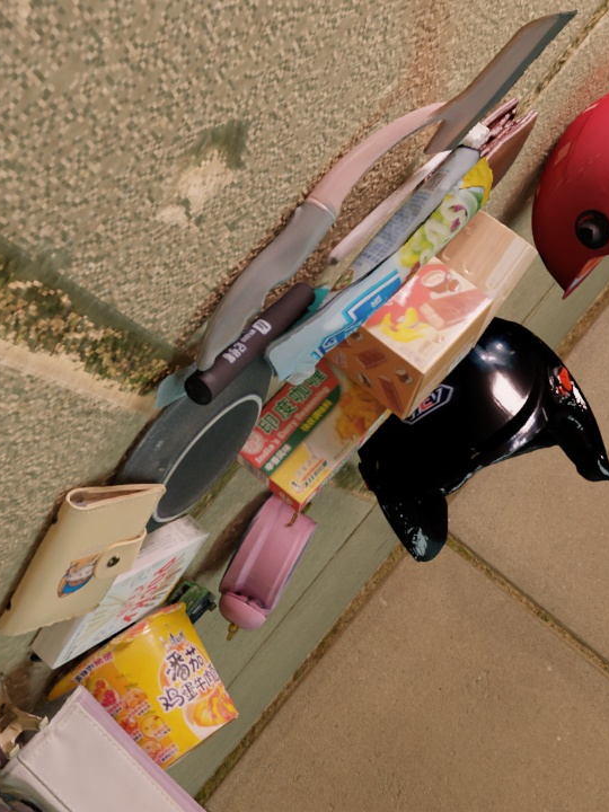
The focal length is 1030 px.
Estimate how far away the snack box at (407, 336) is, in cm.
82.0
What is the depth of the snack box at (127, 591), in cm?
79.7
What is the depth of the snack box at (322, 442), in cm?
84.5
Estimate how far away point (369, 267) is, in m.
0.66
